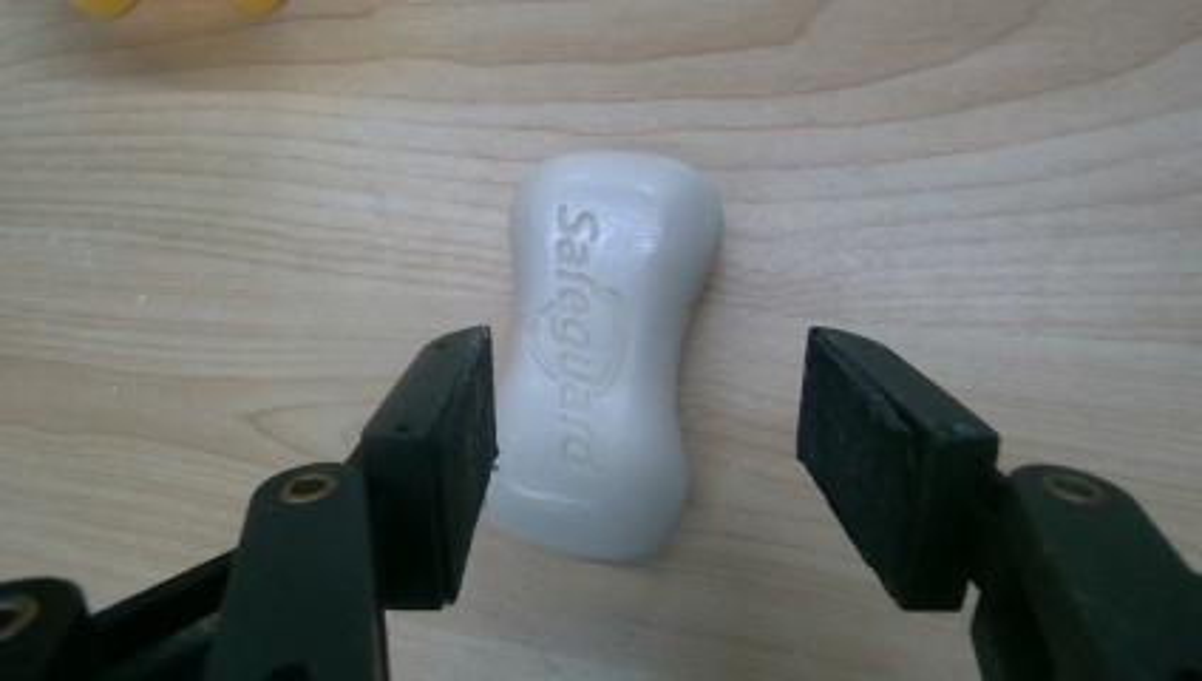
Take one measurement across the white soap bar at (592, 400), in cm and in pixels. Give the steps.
Physical span ≈ 9.1 cm
Opposite edges: (573, 553), (625, 154)
Span in the image = √((625 − 573)² + (553 − 154)²) = 402 px
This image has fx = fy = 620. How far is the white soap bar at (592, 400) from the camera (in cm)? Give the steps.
Distance from the camera = focal length × physical span ÷ span in the image = 620 × 9.1 ÷ 402 = 14.0 cm
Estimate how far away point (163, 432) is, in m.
0.189
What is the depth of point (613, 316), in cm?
13.4
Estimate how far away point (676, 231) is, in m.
0.139
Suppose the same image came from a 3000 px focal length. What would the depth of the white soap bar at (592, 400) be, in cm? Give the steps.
Distance from the camera = focal length × physical span ÷ span in the image = 3000 × 9.1 ÷ 402 = 67.9 cm
